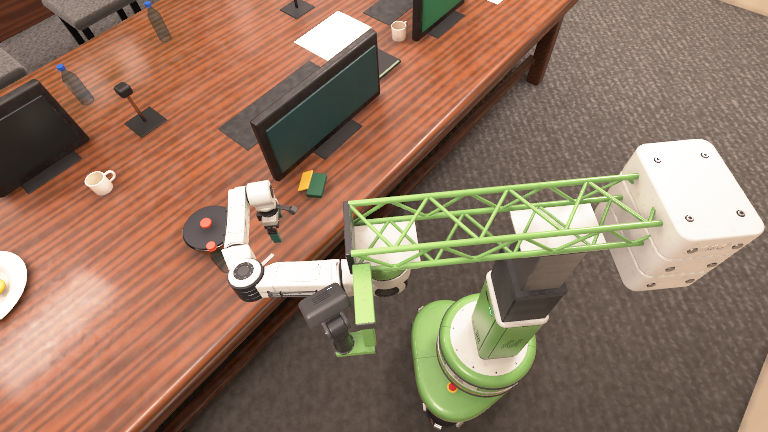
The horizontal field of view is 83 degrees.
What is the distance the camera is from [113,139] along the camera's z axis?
2089 mm

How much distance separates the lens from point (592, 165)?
2845 millimetres

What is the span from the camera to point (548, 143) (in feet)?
9.700

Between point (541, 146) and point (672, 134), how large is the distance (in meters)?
0.893

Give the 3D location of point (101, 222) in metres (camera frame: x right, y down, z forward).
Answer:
(-1.186, 0.027, 1.839)

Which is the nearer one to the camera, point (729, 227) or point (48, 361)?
point (729, 227)

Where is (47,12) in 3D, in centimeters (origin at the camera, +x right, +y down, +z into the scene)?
(-301.4, -182.3, 392.2)

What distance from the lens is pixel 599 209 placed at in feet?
3.917

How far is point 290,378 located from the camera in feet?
7.245

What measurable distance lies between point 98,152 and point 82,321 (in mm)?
844

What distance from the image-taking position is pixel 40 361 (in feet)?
5.043

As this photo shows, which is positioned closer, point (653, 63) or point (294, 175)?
point (294, 175)

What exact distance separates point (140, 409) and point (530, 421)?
1.650 meters

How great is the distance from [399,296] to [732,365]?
1.681 meters

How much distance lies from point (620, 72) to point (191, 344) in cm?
338.6

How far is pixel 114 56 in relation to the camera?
2.421 meters

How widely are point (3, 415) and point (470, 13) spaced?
273.8 centimetres

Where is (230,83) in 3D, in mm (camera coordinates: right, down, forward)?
(-795, -686, 2267)

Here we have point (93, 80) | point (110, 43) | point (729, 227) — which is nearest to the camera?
point (729, 227)

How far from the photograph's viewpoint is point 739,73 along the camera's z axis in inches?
127.66

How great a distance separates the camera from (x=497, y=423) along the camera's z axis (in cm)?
206.4

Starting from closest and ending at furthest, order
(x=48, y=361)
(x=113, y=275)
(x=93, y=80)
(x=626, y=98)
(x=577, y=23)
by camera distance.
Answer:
(x=48, y=361) → (x=113, y=275) → (x=93, y=80) → (x=626, y=98) → (x=577, y=23)
